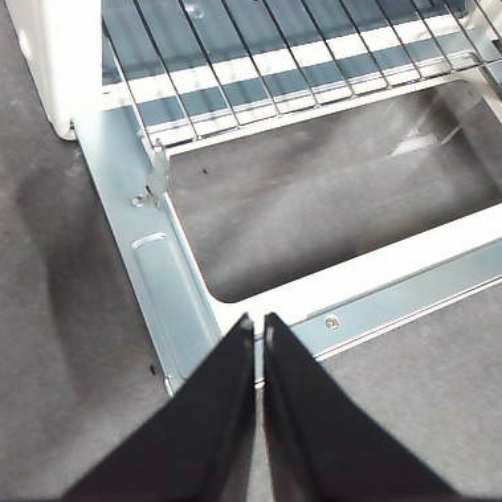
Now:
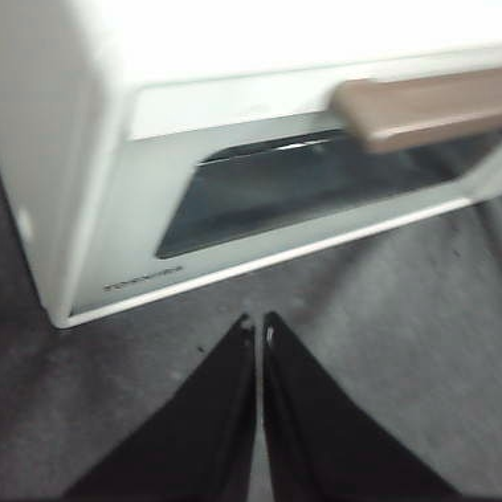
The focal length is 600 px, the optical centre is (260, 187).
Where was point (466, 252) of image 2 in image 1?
[479, 92]
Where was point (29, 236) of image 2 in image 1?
[29, 55]
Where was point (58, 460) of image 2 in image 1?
[74, 252]
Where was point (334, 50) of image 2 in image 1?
out of view
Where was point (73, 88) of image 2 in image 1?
out of view
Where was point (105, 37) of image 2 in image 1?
out of view
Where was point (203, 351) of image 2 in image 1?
[205, 173]
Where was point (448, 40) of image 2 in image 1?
out of view
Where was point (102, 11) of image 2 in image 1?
out of view
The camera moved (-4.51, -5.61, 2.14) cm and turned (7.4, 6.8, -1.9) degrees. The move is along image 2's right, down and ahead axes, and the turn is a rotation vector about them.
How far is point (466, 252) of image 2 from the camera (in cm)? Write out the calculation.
In image 1: (479, 92)
Lens distortion: small
With the camera's turn undone = (479, 92) rotated by (-7.4, -6.8, 1.9) degrees = (401, 178)
Parallax in y = 178 - 252 = -74 px
Pixels from centre = 178 - 187 = -9 px
Depth = (focal length * move down - pixels from centre * move ahead) / parallax = (600 * (-5.61) - (-9) * 2.14) / (-74) = (-3366 - (-19.26)) / (-74) = -3346.74 / (-74) = 45.2 cm
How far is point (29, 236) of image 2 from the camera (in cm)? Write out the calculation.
In image 1: (29, 55)
Lens distortion: small
With the camera's turn undone = (29, 55) rotated by (-7.4, -6.8, 1.9) degrees = (-48, 121)
Parallax in y = 121 - 236 = -115 px
Pixels from centre = 121 - 187 = -66 px
Depth = (focal length * move down - pixels from centre * move ahead) / parallax = (600 * (-5.61) - (-66) * 2.14) / (-115) = (-3366 - (-141.24)) / (-115) = -3224.76 / (-115) = 28.0 cm
